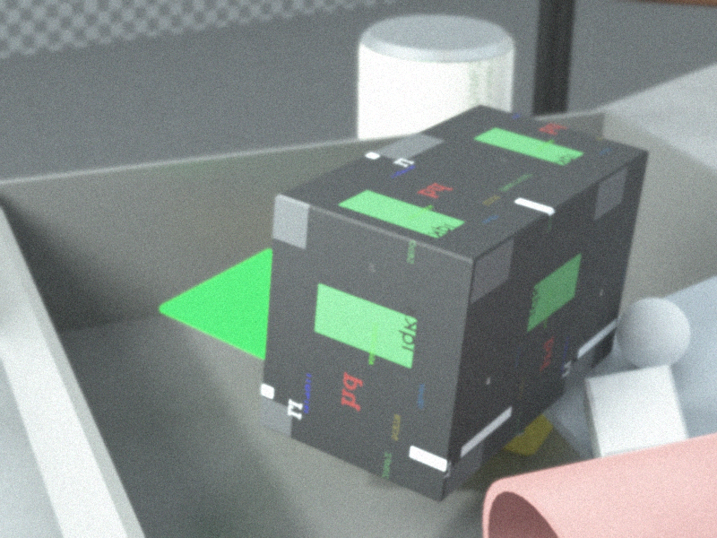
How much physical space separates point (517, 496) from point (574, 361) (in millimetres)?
115

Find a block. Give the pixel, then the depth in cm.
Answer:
(633,411), 43.2 cm

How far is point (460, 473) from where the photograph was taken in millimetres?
413

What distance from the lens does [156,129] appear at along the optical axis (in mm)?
2731

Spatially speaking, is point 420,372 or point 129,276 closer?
point 420,372

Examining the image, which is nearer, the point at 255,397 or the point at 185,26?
the point at 255,397

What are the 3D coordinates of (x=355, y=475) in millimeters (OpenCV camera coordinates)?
(-1, 76, 513)

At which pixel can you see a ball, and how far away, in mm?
(652, 333), 476 mm

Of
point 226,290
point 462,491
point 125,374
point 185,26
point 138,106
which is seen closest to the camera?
point 462,491

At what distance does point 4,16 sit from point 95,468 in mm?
2915

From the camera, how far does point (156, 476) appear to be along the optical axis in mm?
511

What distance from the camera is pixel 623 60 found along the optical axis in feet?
10.56

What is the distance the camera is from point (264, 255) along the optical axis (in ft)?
1.88

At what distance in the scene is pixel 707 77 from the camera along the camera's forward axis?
99.5 cm

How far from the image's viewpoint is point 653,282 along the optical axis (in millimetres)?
658

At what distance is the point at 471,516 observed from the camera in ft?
1.61

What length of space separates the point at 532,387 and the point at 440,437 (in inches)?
2.20

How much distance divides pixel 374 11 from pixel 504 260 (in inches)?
129.38

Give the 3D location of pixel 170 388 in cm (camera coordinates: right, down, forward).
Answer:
(-7.7, 4.9, 57.0)
